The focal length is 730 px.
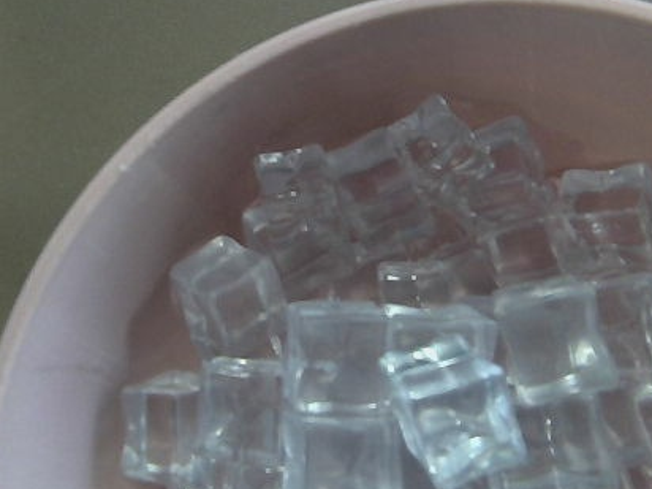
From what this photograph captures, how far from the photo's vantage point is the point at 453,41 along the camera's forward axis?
0.151 metres

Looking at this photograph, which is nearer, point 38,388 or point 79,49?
point 38,388

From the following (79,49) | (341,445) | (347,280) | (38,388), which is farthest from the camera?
(79,49)

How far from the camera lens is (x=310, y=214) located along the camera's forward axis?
0.189 m

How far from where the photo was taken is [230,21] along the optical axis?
229 millimetres

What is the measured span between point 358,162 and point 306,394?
0.195 feet

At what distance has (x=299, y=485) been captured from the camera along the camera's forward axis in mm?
175

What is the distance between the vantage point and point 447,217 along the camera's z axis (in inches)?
7.67

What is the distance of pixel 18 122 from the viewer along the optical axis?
0.226 m

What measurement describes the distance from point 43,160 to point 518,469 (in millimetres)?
164

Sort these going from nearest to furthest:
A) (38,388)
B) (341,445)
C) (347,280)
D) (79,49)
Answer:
(38,388) < (341,445) < (347,280) < (79,49)

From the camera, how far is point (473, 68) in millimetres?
166

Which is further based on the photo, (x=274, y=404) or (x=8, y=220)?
(x=8, y=220)

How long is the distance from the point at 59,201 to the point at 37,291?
0.103 metres

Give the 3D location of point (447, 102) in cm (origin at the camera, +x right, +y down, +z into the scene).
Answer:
(3.0, -3.6, 18.3)

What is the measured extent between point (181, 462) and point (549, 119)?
126 millimetres

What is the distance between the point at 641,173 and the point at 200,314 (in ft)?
0.389

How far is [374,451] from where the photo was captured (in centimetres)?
17.5

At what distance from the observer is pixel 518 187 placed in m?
0.194

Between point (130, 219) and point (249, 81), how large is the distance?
3.8 cm

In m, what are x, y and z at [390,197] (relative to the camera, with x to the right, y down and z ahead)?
(0.017, -0.012, 0.191)

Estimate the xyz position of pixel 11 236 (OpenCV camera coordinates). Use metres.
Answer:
(-0.099, -0.002, 0.228)
